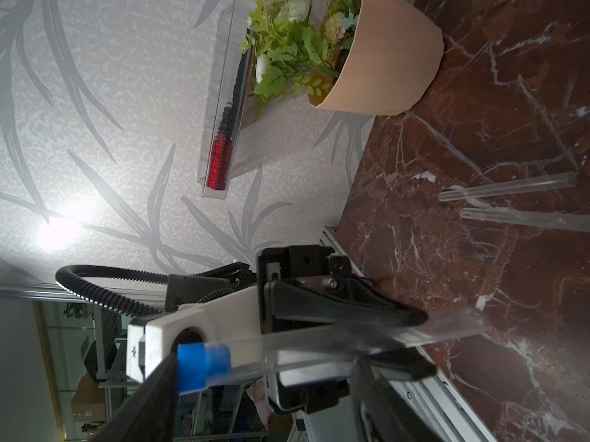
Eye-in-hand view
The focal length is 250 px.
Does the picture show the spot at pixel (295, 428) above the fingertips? No.
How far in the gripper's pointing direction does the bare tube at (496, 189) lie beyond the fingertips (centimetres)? 25.6 cm.
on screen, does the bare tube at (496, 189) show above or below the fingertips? Above.
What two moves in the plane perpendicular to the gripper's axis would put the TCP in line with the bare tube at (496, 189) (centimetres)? Right: 30.9 cm / down: 2.3 cm.
